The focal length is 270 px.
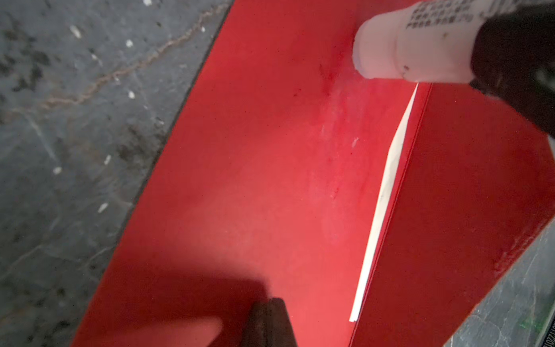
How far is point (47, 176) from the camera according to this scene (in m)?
0.062

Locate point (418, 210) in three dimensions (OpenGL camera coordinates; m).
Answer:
(0.067, -0.016, -0.131)

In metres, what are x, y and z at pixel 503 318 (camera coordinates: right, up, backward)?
(0.187, -0.112, -0.233)

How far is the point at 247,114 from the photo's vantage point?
8.9 cm

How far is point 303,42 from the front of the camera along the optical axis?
99 millimetres

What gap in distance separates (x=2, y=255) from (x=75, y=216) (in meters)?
0.016

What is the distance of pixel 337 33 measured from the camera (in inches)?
4.23

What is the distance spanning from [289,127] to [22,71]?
0.246 ft

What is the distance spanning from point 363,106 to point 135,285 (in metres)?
0.107

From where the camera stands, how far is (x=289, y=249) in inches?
4.07

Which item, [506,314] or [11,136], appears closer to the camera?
[11,136]

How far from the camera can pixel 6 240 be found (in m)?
0.059

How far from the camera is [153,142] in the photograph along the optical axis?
0.075 m

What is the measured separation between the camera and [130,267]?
0.074 metres

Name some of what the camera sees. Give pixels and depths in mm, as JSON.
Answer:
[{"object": "envelope", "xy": [257, 188], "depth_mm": 93}]

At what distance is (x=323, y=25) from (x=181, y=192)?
0.079 metres

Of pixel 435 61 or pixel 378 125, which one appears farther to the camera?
pixel 378 125
